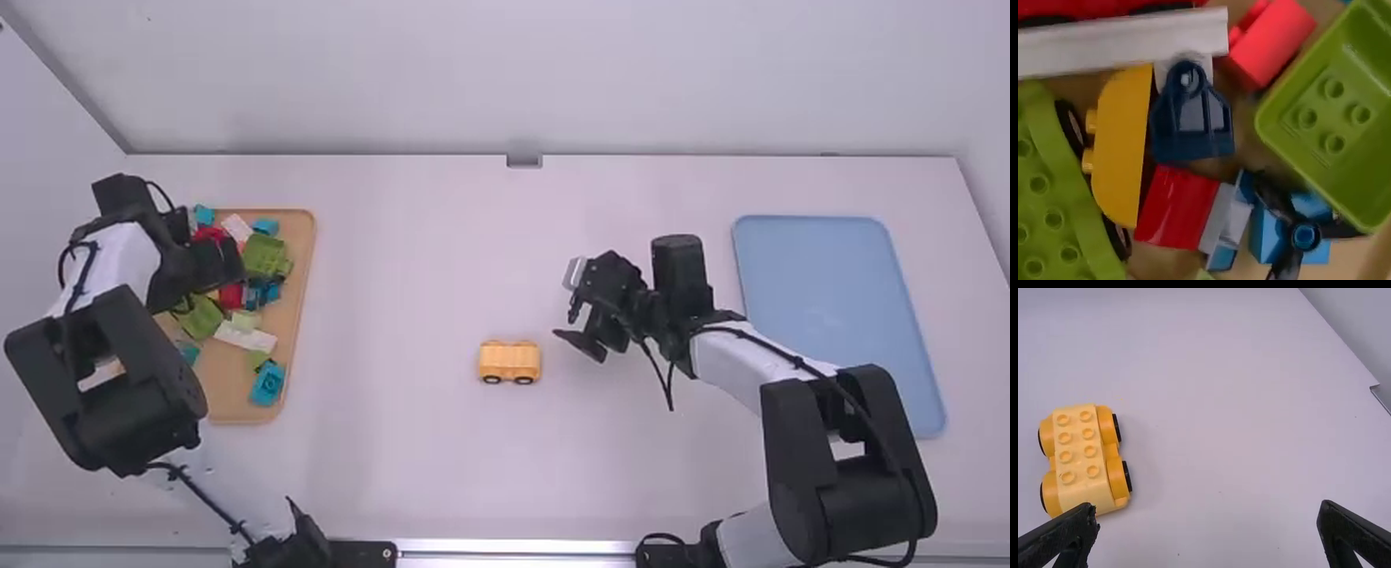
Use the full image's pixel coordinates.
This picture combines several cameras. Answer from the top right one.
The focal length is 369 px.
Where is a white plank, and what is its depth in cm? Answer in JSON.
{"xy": [1089, 42], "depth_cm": 13.3}
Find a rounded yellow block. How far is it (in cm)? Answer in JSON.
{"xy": [1122, 145], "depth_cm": 14.5}
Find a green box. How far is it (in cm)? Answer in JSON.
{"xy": [1357, 107], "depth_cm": 15.6}
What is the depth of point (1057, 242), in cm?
15.9
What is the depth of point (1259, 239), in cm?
16.7
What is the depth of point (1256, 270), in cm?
18.7
